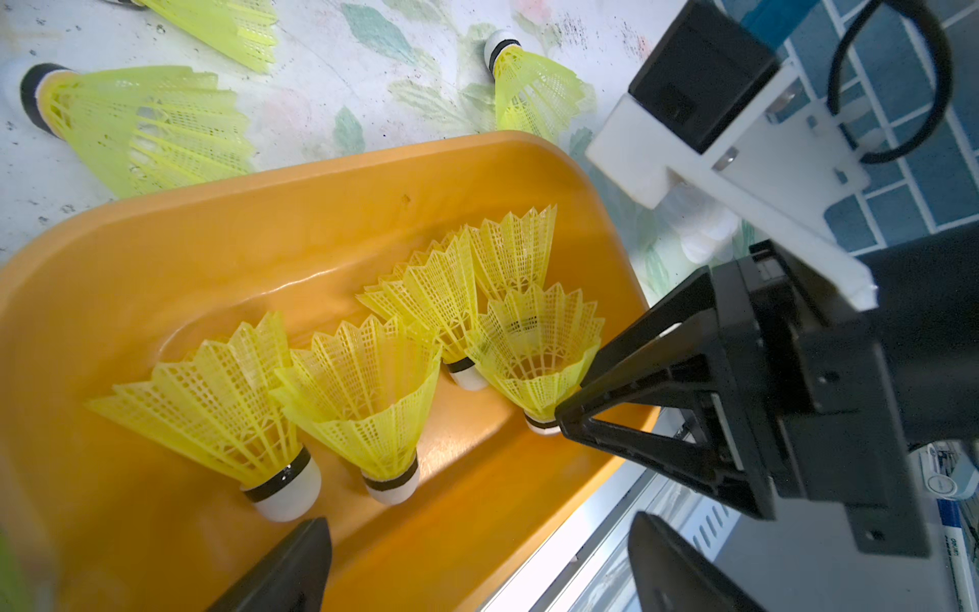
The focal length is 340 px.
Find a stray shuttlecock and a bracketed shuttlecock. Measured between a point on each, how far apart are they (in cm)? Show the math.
Stray shuttlecock: at (535, 338), depth: about 19.0 cm
Bracketed shuttlecock: at (511, 245), depth: about 17.7 cm
Offset in the image plane: about 4.8 cm
Depth offset = 19.0 - 17.7 = 1.3 cm
Distance = sqrt(offset in the image plane^2 + depth offset^2) = sqrt(4.8^2 + 1.3^2) = 5.0 cm
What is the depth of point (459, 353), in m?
0.180
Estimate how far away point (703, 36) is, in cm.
9.7
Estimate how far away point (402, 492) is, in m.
0.156
